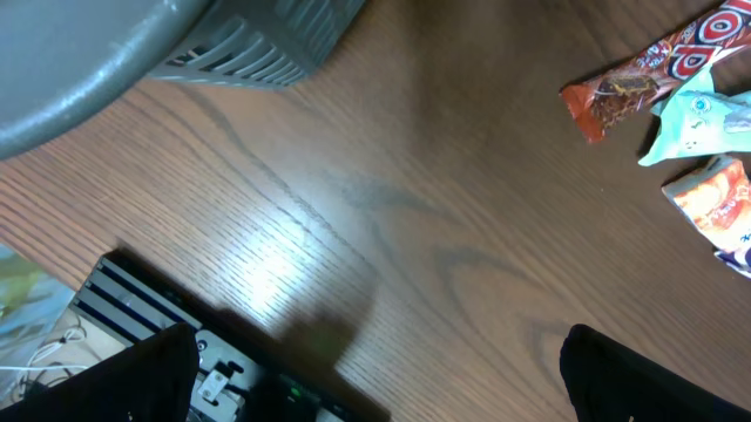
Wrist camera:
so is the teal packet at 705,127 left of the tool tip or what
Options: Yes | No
No
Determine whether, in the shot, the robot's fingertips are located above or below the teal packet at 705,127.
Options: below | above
below
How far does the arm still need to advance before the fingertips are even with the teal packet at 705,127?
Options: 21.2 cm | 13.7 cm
21.2 cm
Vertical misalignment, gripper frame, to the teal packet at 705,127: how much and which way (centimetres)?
Up 0.5 cm
